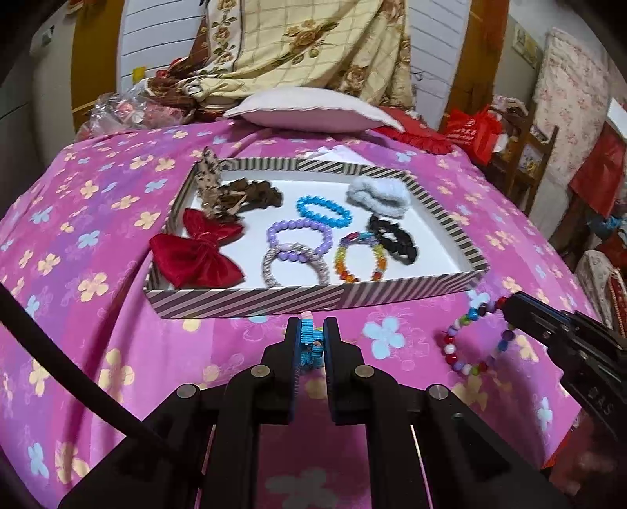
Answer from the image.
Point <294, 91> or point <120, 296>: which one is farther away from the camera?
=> point <294, 91>
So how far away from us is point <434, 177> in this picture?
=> 19.8 in
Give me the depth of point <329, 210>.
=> 12.0 in
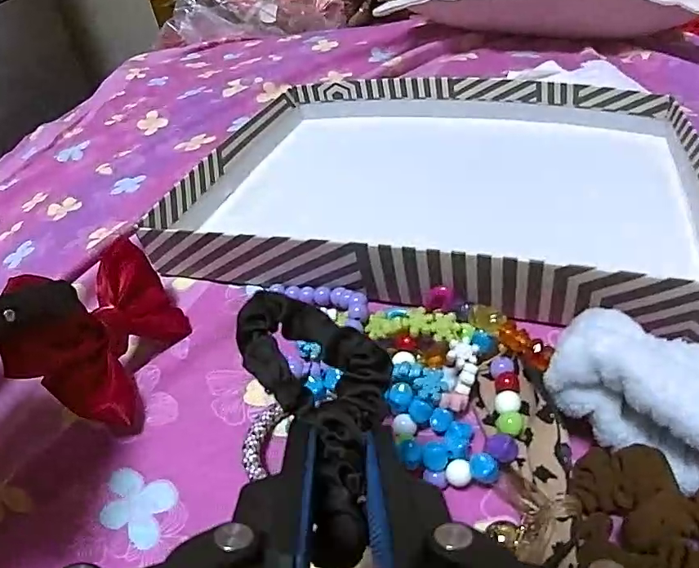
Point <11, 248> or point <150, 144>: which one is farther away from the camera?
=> point <150, 144>
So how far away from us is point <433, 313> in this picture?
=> 8.3 in
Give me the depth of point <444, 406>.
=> 7.2 in
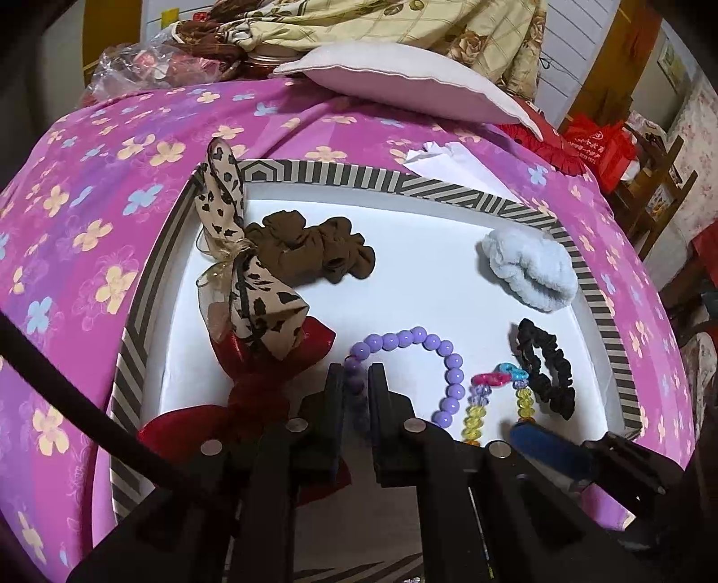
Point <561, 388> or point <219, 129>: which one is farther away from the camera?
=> point <219, 129>
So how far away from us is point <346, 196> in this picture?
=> 7.7 in
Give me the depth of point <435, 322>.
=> 6.6 in
